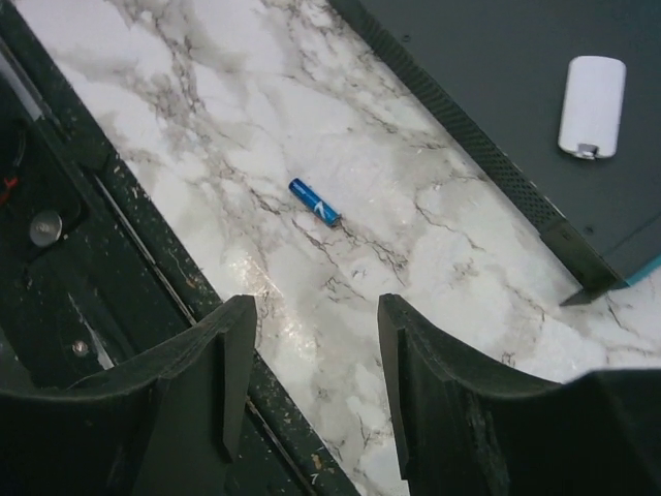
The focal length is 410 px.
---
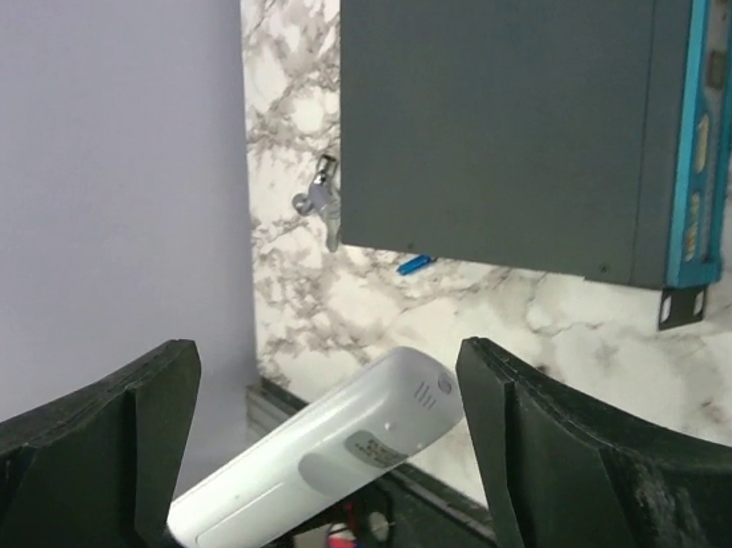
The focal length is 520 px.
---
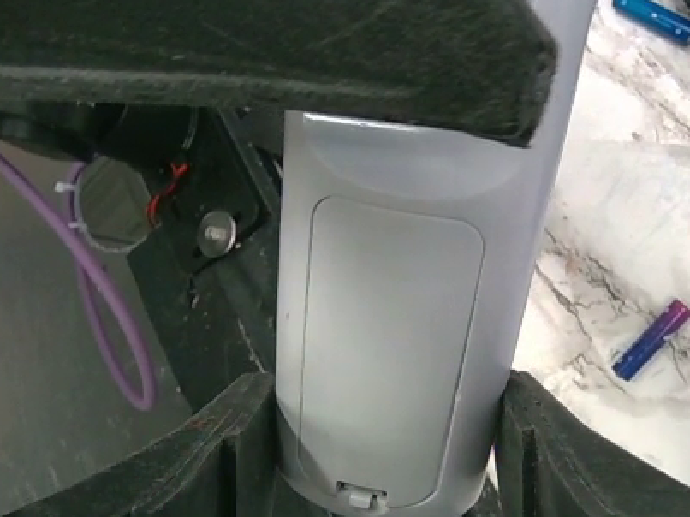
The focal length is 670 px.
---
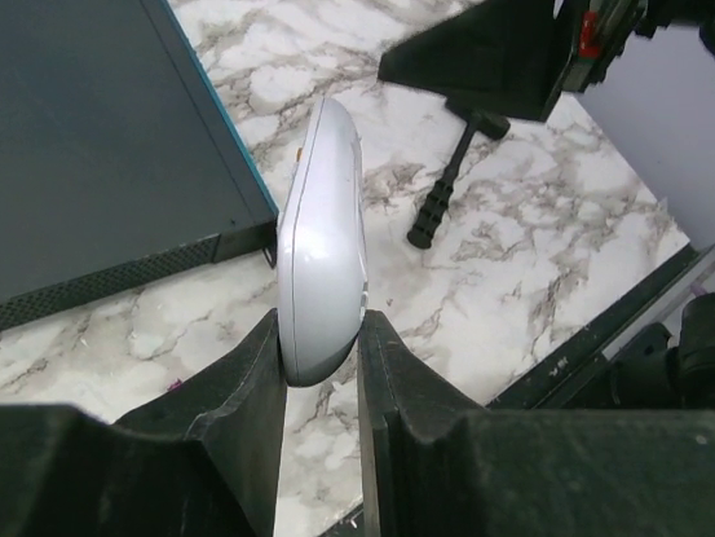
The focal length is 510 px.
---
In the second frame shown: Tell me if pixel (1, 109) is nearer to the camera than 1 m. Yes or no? Yes.
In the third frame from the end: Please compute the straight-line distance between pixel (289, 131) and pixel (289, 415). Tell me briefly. Measured in 3D, the distance from pixel (289, 131) to pixel (289, 415) is 0.375 m.
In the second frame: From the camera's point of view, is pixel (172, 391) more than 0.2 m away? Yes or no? No.
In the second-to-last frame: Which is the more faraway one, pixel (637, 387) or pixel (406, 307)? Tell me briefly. From the camera's viewpoint, the farther of pixel (637, 387) and pixel (406, 307) is pixel (637, 387).
